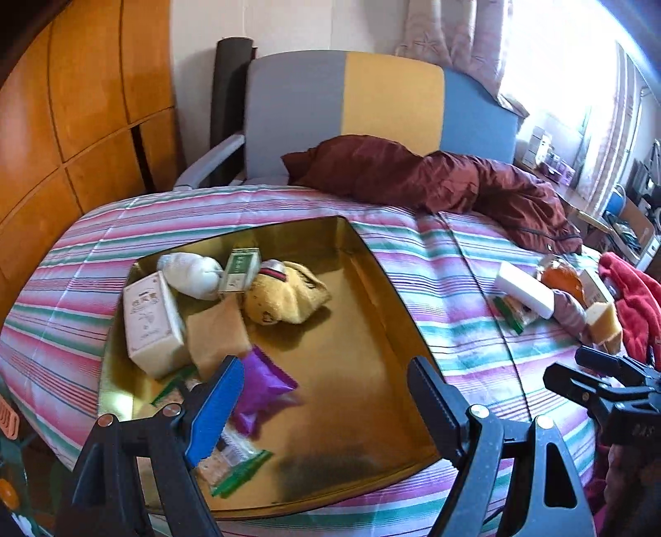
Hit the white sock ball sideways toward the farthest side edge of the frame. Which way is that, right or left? right
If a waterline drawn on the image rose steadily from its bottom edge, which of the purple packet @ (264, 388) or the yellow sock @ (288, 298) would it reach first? the purple packet
